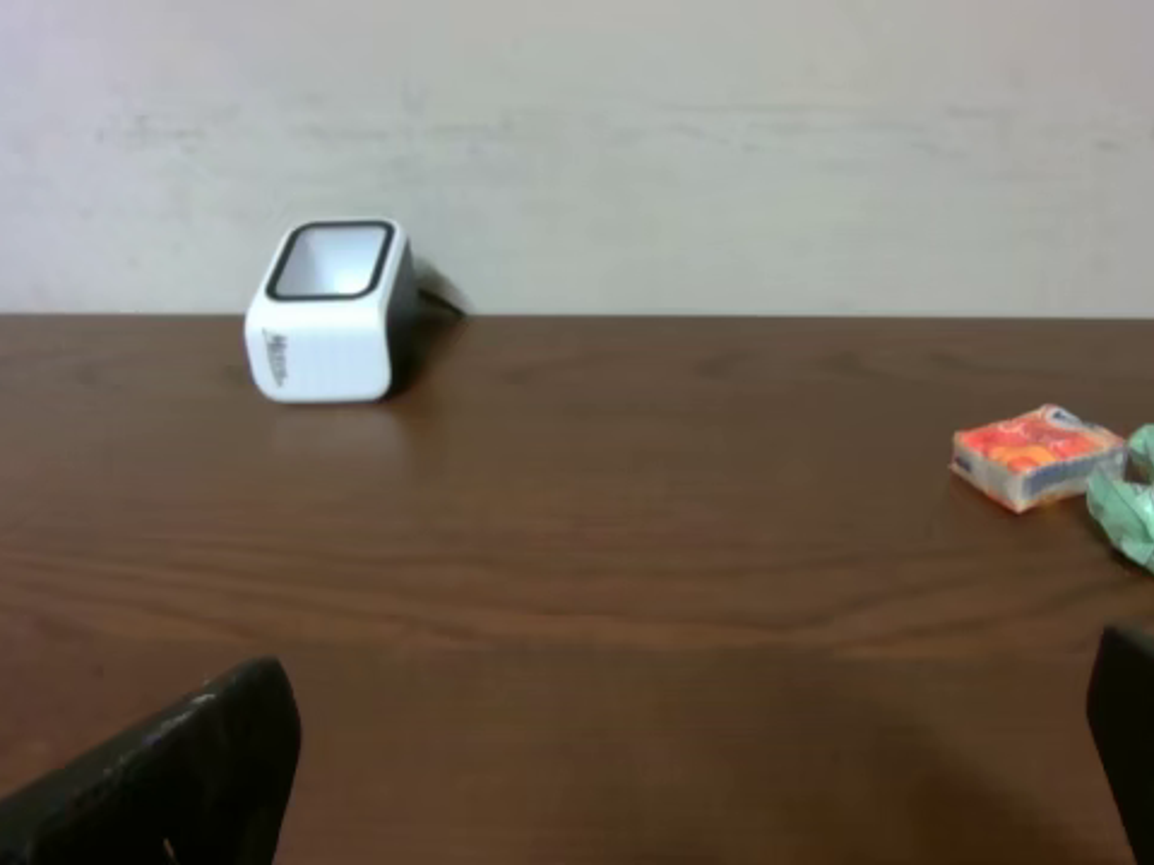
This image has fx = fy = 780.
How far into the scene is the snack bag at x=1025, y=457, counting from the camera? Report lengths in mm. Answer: 392
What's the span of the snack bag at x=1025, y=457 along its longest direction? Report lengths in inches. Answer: 3.1
